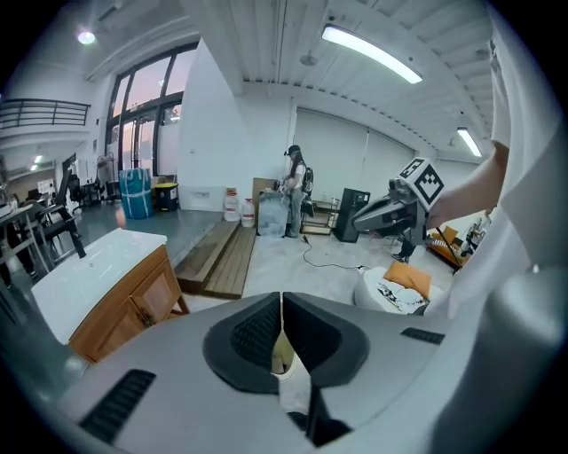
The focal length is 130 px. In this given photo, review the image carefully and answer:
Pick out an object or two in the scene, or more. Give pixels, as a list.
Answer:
- bin [285,362]

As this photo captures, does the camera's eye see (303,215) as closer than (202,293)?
No

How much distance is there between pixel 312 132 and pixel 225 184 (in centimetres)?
207.4

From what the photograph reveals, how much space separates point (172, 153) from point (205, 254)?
286.2 centimetres

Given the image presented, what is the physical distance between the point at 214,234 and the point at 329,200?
2407 mm

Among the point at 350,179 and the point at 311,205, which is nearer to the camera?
the point at 311,205

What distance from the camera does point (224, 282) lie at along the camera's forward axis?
3.830ft

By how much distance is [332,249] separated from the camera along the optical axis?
2239 millimetres

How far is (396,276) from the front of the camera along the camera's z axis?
44.63 inches

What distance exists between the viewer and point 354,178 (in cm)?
273.3

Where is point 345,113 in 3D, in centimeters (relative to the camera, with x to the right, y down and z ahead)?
(135.9, -242.9, 210.5)

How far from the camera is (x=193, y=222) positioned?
6.274ft

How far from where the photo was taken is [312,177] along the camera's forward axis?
81.95 inches

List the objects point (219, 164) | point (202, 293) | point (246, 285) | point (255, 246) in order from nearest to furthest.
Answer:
1. point (202, 293)
2. point (246, 285)
3. point (255, 246)
4. point (219, 164)

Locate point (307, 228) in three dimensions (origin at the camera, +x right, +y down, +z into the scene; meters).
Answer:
(0.553, -0.007, 2.722)

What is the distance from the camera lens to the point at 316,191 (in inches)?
108.98

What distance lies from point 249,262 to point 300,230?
4.558 feet

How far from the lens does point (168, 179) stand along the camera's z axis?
8.258 ft
